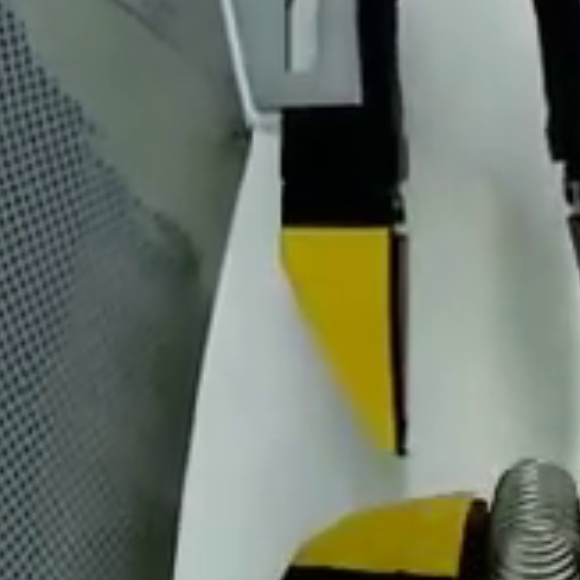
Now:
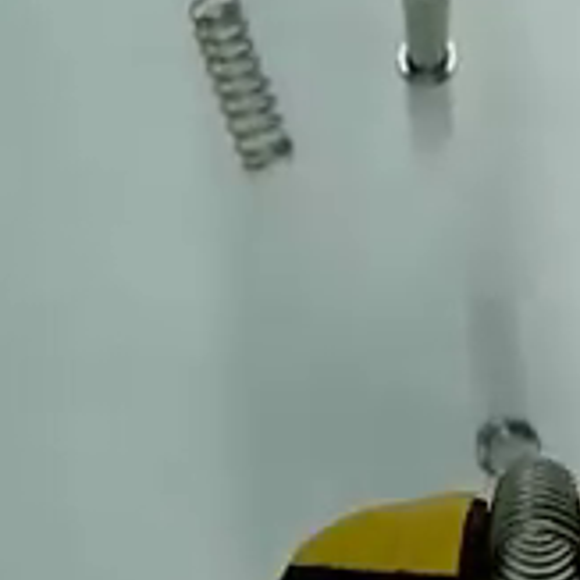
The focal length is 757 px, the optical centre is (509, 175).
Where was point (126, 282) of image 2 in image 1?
out of view
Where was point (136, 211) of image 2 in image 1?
out of view
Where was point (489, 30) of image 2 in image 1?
out of view
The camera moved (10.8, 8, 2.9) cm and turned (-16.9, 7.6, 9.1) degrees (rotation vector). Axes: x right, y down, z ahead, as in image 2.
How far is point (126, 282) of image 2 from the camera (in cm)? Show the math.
Same point in image 1: out of view, so can't triangulate
Depth by eye ≈ 19.0 cm
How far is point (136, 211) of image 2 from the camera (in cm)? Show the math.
Same point in image 1: out of view, so can't triangulate
Depth by eye ≈ 19.5 cm
